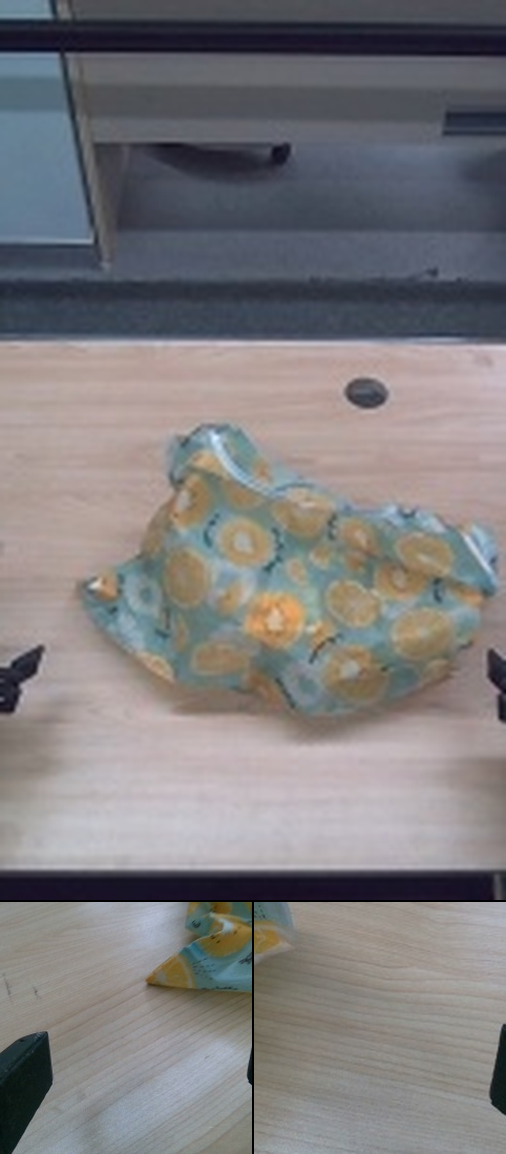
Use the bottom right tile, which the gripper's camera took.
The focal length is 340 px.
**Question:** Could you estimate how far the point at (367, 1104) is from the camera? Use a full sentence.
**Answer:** The point at (367, 1104) has a depth from the camera of 151 millimeters.

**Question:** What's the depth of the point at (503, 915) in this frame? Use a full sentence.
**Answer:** The camera sees the point at (503, 915) at a depth of 245 millimeters.

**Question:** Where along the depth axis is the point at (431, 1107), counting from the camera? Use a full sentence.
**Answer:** From where the picture was taken, the point at (431, 1107) is about 155 millimeters away.

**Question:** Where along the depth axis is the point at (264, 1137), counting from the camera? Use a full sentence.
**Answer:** Along the camera's viewing axis, the point at (264, 1137) is 136 millimeters out.

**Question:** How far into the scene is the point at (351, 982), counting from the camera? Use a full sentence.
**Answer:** As far as I can tell, the point at (351, 982) is 192 millimeters from the camera.

